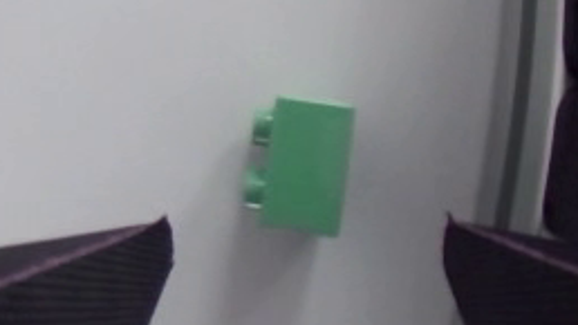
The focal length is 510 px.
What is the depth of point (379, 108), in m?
0.152
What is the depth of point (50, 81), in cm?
14.4
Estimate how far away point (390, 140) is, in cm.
15.1
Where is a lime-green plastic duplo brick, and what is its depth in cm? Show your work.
Position in the image: (294, 187)
Endpoints: (289, 226), (307, 102)
Apparent size = √((307 − 289)² + (226 − 102)²) = 125 px
Real size ≈ 2.9 cm
Depth = focal length × real size ÷ apparent size = 510 × 2.9 ÷ 125 = 11.8 cm
